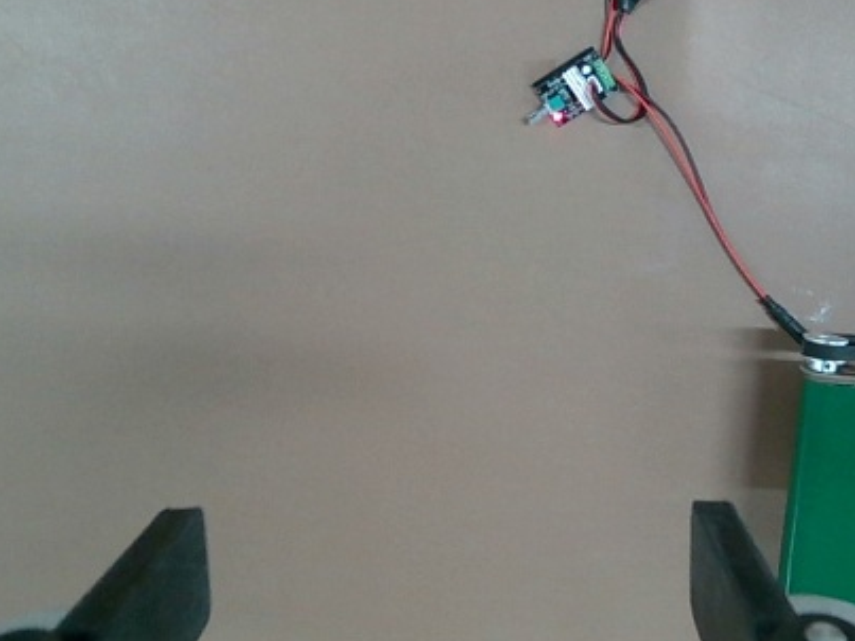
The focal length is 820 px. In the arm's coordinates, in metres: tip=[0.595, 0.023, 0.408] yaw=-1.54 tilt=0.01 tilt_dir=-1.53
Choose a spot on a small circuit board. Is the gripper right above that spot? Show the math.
Small circuit board: at (580, 81)
Where the gripper would land: (485, 249)
Offset right in the image ≈ 0.067 m
Offset up in the image ≈ 0.115 m
Image right, in the arm's axes = (cos(yaw), sin(yaw)) = (cos(-1.54), sin(-1.54)) = (0.031, -1.000)
Image up, in the arm's axes = (-sin(yaw), cos(yaw)) = (1.000, 0.031)
Move = offset right * image right + offset up * image up = 0.067 * (0.031, -1.000) + 0.115 * (1.000, 0.031) = (0.117, -0.063) m
Target = tip + move = (0.595, 0.023) + (0.117, -0.063) = (0.712, -0.040) m
Length of the move = sqrt(0.117^2 + (-0.063)^2) = 0.133 m
Lined up (within 0.02 m)? 0.133 >= 0.02, so no
